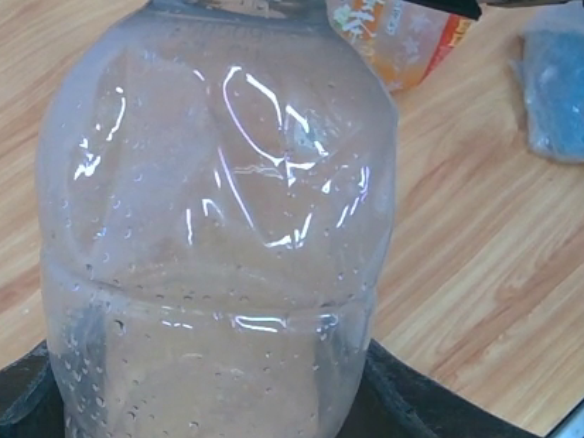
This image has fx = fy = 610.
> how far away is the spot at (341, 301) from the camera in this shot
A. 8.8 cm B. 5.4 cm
A. 8.8 cm
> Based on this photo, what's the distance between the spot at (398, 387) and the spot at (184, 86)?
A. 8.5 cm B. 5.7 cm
B. 5.7 cm
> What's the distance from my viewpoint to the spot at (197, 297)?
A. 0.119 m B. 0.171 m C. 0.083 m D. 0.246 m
C. 0.083 m
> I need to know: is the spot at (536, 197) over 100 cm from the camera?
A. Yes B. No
B. No
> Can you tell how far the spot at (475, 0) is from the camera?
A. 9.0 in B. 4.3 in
B. 4.3 in
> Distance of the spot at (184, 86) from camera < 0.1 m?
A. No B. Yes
B. Yes
